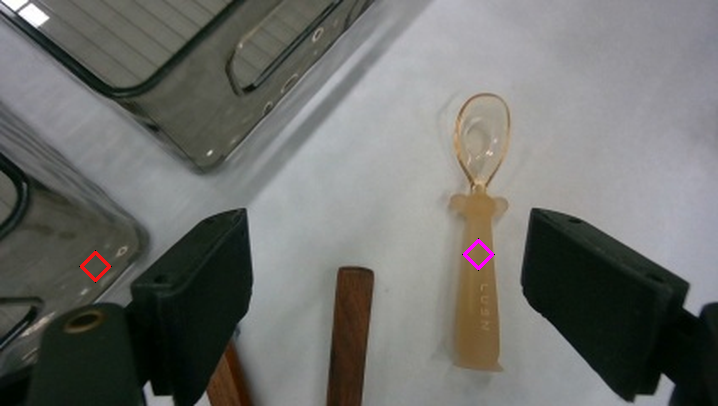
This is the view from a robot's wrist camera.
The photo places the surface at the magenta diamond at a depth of 16.8 cm.
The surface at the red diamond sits 13.8 cm from the camera.
